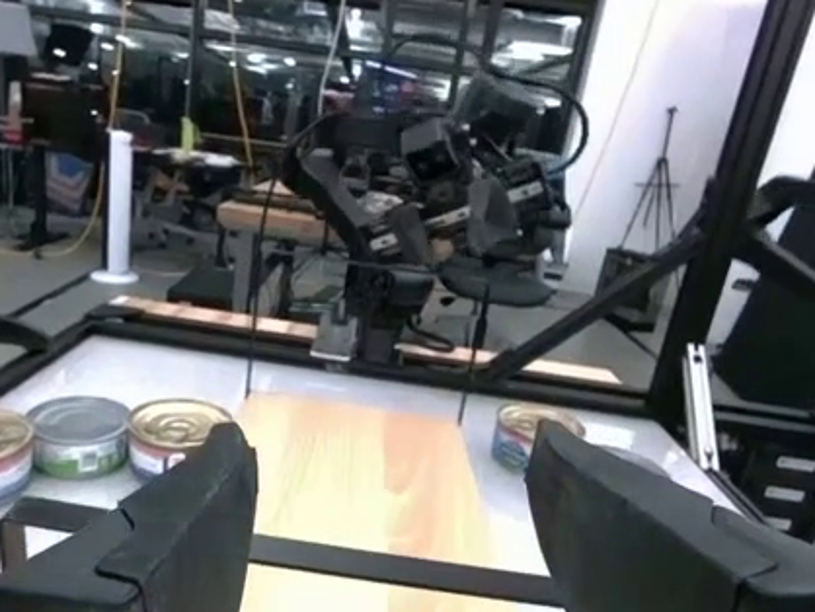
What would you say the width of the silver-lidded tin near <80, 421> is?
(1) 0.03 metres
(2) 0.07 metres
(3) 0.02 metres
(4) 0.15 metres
(2) 0.07 metres
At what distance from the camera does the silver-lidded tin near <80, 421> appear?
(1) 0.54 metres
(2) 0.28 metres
(1) 0.54 metres
